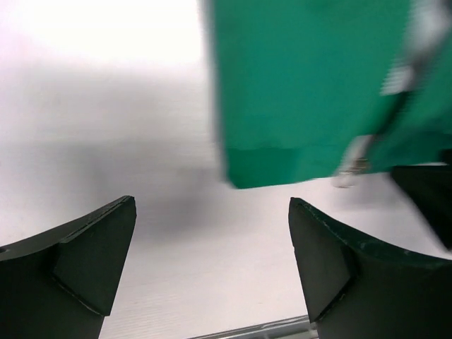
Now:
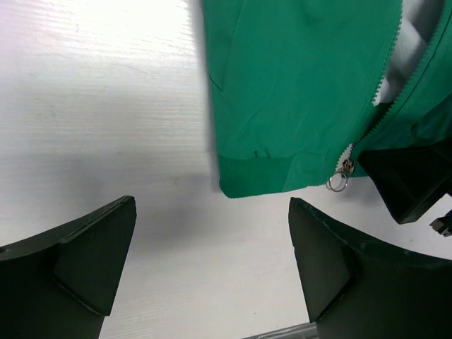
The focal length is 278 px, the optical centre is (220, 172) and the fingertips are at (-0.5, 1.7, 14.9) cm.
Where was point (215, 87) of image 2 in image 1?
[223, 76]
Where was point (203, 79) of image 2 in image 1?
[209, 67]
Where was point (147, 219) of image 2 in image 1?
[151, 209]
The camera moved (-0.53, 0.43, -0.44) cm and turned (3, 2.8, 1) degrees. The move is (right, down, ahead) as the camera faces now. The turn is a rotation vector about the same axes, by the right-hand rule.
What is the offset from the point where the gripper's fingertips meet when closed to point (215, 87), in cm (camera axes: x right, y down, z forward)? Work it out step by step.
In image 1: (223, 76)
Lens distortion: small
With the camera's turn undone = (223, 76) rotated by (-3, -2.8, -1) degrees = (208, 92)
Shift in x = 208 - 215 = -7 px, too small to triangulate
Depth: about 19.0 cm
Right of the camera = (x - centre x) * depth / focal length = (215 - 220) * 19.0 / 278 = -0.3 cm
Down from the camera = (y - centre y) * depth / focal length = (87 - 172) * 19.0 / 278 = -5.8 cm
From the fingertips = (right, down, depth) - fingertips = (-0.3, -5.8, 19.0) - (-0.5, 1.7, 14.9) = (0.2, -7.5, 4.1) cm
Would closing now pinch that exact spot? no
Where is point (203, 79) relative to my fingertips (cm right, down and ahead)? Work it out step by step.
In image 1: (209, 67)
Lens distortion: small
With the camera's turn undone = (209, 67) rotated by (-3, -2.8, -1) degrees = (194, 83)
Shift in x = 194 - 203 = -9 px, too small to triangulate
Depth: about 20.1 cm
Right of the camera = (x - centre x) * depth / focal length = (203 - 220) * 20.1 / 278 = -1.2 cm
Down from the camera = (y - centre y) * depth / focal length = (79 - 172) * 20.1 / 278 = -6.7 cm
From the fingertips = (right, down, depth) - fingertips = (-1.2, -6.7, 20.1) - (-0.5, 1.7, 14.9) = (-0.7, -8.4, 5.2) cm
Would closing now pinch that exact spot? no
